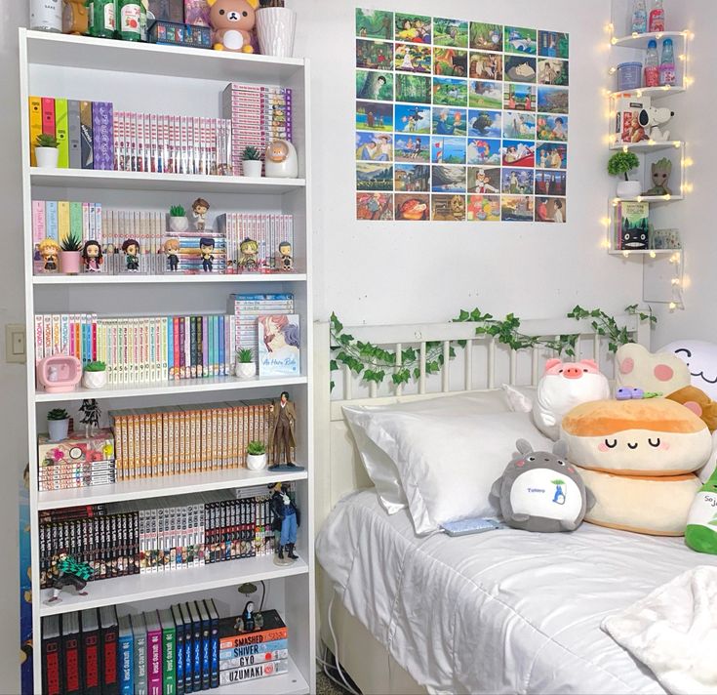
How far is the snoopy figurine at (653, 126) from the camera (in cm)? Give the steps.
Endpoints: (637, 116), (673, 116)
True span ≈ 12.6 cm
Apparent span = 673 - 637 = 36 px
Focal length ≈ 800 px
Distance from the camera = focal length * true span / apparent span = 800 * 12.6 / 36 = 280.0 cm
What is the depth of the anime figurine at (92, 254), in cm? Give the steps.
Endpoints: (92, 240), (92, 272)
True span ≈ 8.4 cm
Apparent span = 272 - 240 = 32 px
Distance from the camera = focal length * true span / apparent span = 800 * 8.4 / 32 = 210.0 cm
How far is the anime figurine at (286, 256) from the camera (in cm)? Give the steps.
Endpoints: (284, 241), (286, 271)
True span ≈ 8.6 cm
Apparent span = sqrt((286 - 284)^2 + (271 - 241)^2) = 30 px
Distance from the camera = focal length * true span / apparent span = 800 * 8.6 / 30 = 229.3 cm
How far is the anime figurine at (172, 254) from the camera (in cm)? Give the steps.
Endpoints: (171, 238), (171, 271)
True span ≈ 9.0 cm
Apparent span = 271 - 238 = 33 px
Distance from the camera = focal length * true span / apparent span = 800 * 9.0 / 33 = 218.2 cm
